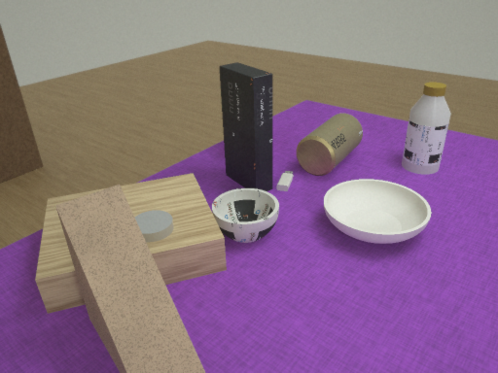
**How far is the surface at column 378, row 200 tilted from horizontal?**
about 37°

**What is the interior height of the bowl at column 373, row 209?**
about 1.2 inches

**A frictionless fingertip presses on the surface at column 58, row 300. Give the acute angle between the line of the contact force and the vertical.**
about 90°

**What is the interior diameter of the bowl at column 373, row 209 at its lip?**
about 4.7 inches

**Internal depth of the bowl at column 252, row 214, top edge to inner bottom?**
about 1.4 inches

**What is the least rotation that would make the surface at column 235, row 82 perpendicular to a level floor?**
about 0°

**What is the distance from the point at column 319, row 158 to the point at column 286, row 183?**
about 2.6 inches

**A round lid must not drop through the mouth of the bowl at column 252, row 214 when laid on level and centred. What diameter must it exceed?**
about 2.9 inches

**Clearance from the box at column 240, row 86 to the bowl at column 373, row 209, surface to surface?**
about 3.7 inches

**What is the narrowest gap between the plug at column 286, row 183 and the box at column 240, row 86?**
about 0.2 inches

